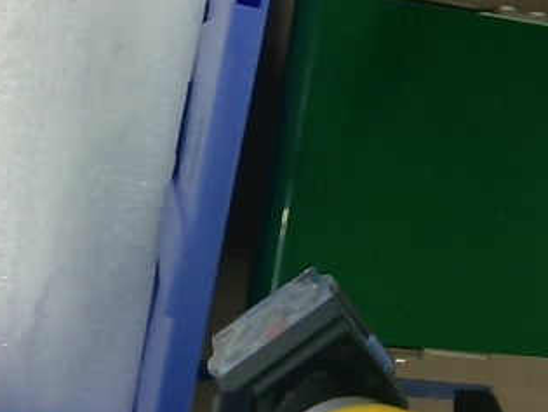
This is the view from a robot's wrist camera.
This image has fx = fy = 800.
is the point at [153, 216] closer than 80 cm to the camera yep
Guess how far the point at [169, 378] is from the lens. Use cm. 27.8 cm
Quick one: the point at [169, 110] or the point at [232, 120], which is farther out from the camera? the point at [169, 110]
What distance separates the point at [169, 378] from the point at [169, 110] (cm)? 13.8 cm
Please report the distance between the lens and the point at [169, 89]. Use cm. 36.8 cm
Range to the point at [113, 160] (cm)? 36.7 cm
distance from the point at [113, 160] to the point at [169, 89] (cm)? 4.1 cm
